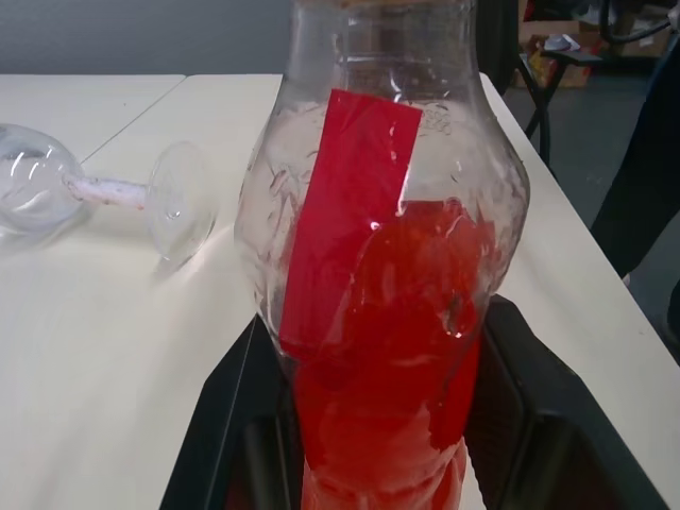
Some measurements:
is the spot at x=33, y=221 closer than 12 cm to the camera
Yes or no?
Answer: no
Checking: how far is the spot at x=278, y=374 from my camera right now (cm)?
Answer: approximately 6.4 cm
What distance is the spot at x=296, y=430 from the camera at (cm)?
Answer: approximately 6.5 cm
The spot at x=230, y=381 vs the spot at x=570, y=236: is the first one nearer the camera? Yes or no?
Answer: yes
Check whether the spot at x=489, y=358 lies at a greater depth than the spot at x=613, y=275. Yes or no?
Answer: no
